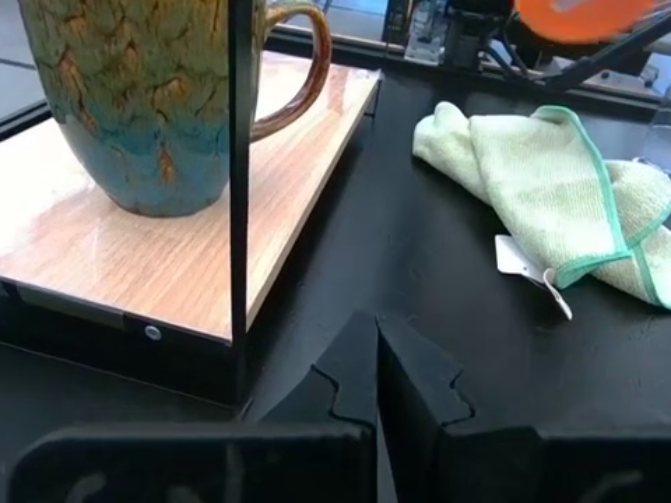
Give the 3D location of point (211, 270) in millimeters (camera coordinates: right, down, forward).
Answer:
(-58, 9, 212)

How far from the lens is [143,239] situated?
0.729ft

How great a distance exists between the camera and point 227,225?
23.9 centimetres

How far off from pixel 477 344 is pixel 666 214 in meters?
0.18

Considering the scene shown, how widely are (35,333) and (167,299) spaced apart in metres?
0.09

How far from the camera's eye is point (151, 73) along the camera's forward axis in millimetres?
175

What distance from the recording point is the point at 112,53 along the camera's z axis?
0.553ft

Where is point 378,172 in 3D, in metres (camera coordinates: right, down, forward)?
(0.038, -0.071, 0.407)

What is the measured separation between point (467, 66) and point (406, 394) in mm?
692

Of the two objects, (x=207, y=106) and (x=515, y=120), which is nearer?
(x=207, y=106)

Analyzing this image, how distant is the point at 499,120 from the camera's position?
16.10 inches

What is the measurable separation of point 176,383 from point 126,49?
0.477 ft

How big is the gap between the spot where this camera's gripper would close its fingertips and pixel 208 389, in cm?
13.2

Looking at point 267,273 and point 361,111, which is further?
point 361,111

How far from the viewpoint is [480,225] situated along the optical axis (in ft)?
1.17

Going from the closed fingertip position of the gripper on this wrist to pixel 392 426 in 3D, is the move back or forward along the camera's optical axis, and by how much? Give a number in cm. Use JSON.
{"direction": "back", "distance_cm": 2.5}

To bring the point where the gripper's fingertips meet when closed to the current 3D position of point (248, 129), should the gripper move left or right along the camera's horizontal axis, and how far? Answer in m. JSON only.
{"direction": "left", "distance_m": 0.034}

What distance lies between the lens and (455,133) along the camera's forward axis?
1.336 ft

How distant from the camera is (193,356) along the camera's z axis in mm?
222

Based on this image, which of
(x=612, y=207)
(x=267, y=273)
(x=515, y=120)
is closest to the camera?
(x=267, y=273)

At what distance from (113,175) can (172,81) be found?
0.06 metres

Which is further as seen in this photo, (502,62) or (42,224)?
(502,62)

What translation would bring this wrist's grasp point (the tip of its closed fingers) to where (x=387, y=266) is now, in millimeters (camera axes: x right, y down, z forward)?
(25, -10, 193)

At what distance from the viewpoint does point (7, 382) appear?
20.3cm

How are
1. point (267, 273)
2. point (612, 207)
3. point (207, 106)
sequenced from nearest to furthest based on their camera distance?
1. point (207, 106)
2. point (267, 273)
3. point (612, 207)

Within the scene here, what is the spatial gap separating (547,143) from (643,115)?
39.1 cm

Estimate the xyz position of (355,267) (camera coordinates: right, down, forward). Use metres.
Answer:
(0.013, 0.011, 0.298)
